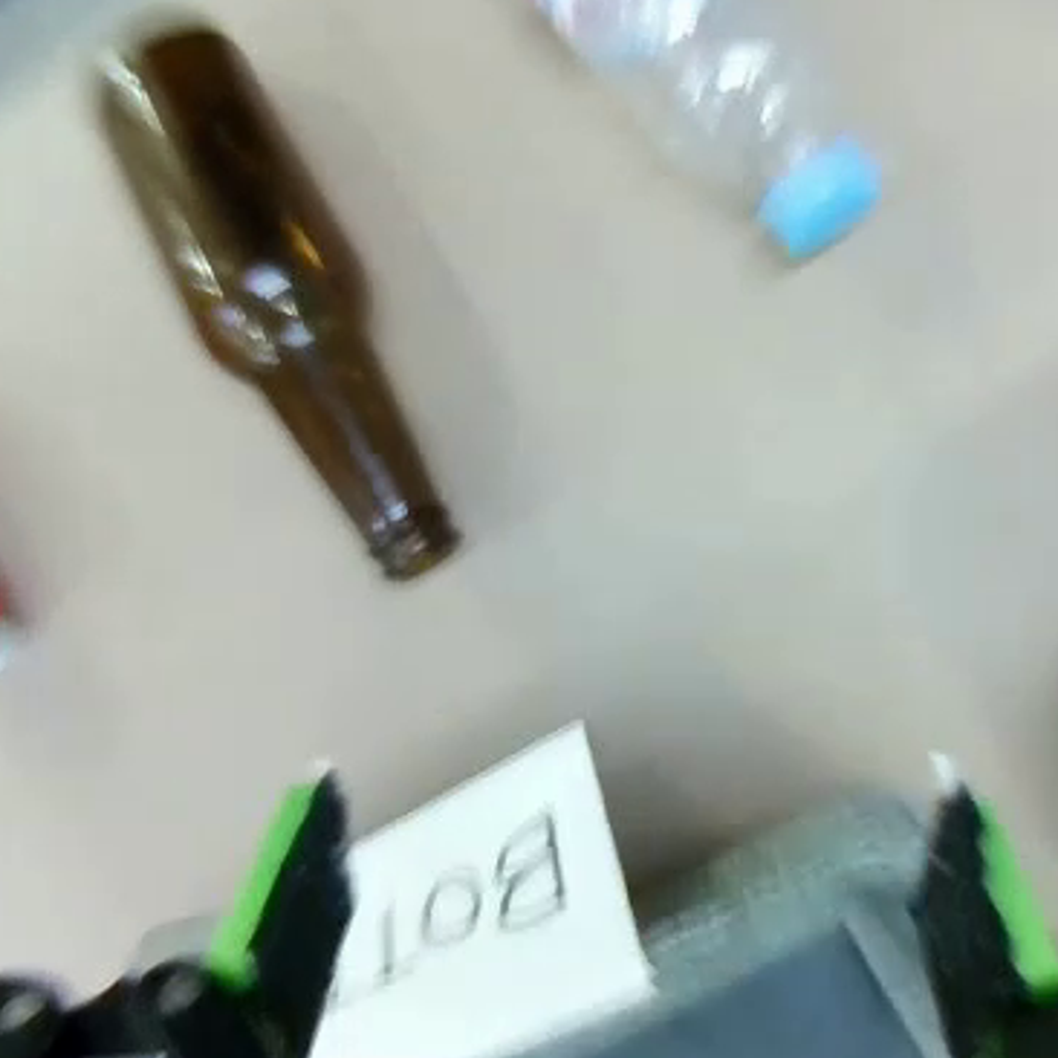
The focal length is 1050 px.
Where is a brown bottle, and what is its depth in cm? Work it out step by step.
Position in the image: (264, 273)
Edges: (205, 345), (360, 267)
Span in the image = sqrt((360 - 205)^2 + (345 - 267)^2) = 174 px
True span: about 5.1 cm
Depth = focal length * true span / span in the image = 1050 * 5.1 / 174 = 30.8 cm
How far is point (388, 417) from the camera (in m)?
0.289
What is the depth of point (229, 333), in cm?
28.7
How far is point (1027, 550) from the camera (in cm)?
29.3
